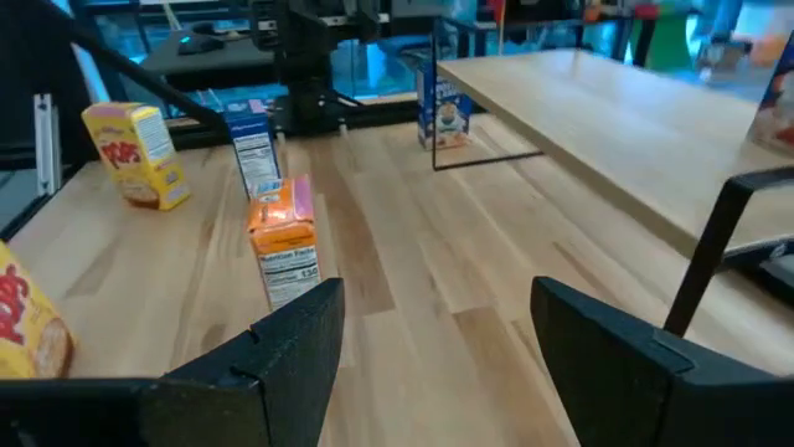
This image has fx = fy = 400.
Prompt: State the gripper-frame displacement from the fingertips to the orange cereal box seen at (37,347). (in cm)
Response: left 26.4, down 12.1, forward 13.1

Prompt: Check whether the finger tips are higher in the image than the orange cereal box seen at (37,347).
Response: yes

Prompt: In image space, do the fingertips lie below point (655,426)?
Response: no

